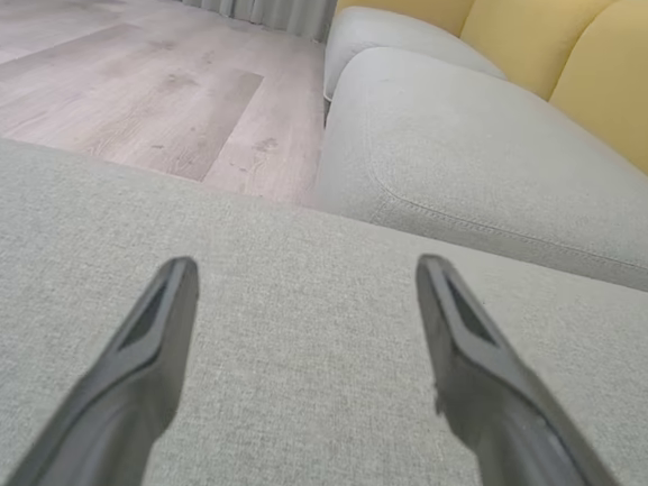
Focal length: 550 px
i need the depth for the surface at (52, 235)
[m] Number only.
0.295

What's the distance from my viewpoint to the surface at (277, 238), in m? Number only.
0.362

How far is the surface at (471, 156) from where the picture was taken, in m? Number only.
0.716

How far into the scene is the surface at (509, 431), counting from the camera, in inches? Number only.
2.8

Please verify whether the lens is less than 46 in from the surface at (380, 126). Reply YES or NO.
YES.

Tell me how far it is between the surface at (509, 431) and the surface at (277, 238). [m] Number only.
0.296

